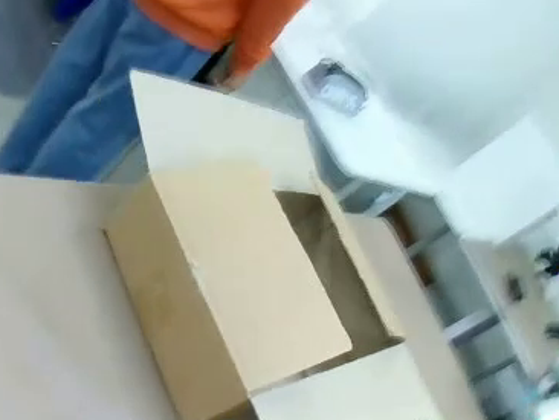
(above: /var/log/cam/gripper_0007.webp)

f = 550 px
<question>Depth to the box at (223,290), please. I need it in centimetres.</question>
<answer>50.9 cm.</answer>
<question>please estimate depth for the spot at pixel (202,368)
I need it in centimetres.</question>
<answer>50.0 cm.</answer>
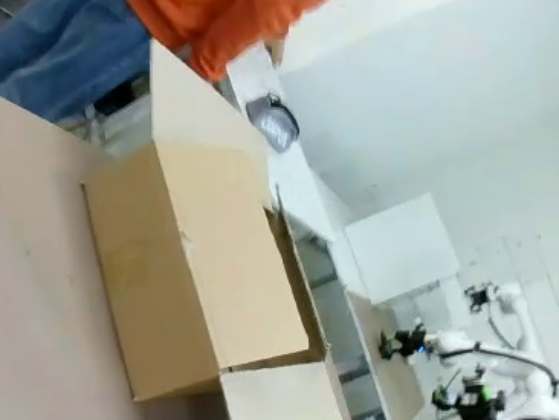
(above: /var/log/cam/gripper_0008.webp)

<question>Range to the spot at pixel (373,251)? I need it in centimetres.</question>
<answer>245.7 cm.</answer>
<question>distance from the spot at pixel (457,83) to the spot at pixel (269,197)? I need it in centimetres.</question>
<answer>200.4 cm.</answer>
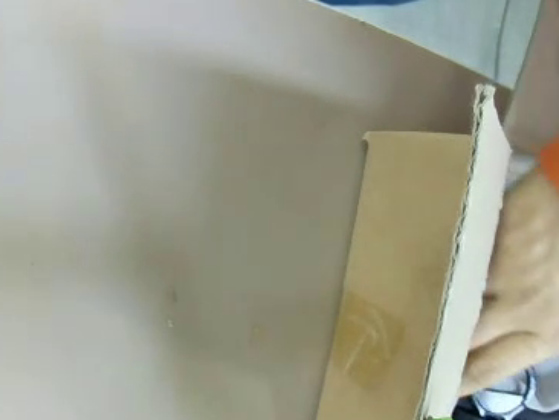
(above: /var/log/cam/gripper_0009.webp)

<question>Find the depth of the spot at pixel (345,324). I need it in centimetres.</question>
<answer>31.9 cm.</answer>
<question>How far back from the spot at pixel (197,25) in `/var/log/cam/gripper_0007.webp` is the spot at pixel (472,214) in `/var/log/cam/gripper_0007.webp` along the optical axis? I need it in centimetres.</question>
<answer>113.7 cm.</answer>
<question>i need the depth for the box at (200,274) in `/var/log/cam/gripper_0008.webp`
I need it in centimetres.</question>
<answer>50.8 cm.</answer>
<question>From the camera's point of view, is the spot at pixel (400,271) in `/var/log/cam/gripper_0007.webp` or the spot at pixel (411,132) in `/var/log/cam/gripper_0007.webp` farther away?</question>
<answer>The spot at pixel (411,132) in `/var/log/cam/gripper_0007.webp`.</answer>
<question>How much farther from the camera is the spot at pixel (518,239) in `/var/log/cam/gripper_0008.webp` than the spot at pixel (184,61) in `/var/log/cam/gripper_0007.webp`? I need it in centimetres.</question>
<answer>190.2 cm.</answer>
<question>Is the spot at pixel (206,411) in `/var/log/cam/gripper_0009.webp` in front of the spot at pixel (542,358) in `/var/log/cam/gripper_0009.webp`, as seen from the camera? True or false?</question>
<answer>False.</answer>
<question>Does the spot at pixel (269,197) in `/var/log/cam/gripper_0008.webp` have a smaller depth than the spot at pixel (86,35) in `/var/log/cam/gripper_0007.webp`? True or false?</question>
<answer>True.</answer>
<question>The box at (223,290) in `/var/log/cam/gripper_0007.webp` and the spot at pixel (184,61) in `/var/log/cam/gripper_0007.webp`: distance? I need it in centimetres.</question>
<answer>81.8 cm.</answer>
